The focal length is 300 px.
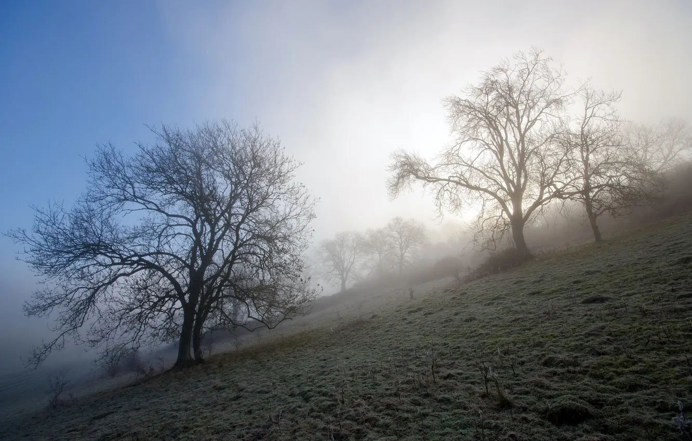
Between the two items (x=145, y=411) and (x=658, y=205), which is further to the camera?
(x=658, y=205)

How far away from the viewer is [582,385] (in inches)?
154

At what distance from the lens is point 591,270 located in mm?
9797

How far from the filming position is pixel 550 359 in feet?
15.9

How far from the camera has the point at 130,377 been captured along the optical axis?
16.2m

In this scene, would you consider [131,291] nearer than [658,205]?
Yes

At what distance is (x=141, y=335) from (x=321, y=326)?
8237 mm

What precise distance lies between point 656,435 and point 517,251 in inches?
597

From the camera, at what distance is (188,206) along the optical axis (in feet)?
45.8

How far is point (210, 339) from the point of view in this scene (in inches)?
1235

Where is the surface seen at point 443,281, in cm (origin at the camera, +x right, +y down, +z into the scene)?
(710, 446, 2145)

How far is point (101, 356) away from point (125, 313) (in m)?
1.73

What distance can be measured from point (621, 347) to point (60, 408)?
56.9 feet

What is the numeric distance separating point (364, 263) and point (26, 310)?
6025 centimetres

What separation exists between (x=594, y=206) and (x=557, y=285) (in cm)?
813

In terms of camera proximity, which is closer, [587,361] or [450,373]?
[587,361]

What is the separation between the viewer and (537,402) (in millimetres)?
3797

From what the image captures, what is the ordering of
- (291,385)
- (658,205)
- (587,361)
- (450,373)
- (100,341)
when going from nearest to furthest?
(587,361)
(450,373)
(291,385)
(100,341)
(658,205)

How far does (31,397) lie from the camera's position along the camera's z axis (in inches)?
721

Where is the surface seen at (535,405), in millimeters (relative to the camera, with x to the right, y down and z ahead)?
(2398, 2345, 3748)

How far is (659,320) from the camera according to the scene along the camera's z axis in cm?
510

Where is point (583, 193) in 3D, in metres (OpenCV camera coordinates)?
(11.86, -1.36, 14.77)

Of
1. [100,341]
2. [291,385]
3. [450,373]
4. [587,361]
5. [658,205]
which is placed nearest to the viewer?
[587,361]
